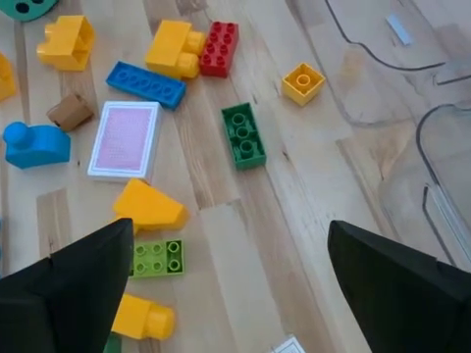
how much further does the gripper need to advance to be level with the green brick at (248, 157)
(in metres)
About 0.216m
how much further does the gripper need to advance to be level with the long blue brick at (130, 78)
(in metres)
About 0.306m
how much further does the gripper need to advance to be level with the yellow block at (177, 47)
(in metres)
About 0.299m
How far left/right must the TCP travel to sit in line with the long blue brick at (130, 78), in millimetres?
Left by 98mm
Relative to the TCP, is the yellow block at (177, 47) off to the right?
No
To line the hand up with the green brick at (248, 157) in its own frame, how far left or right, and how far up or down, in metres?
Right by 0.036m / down by 0.039m
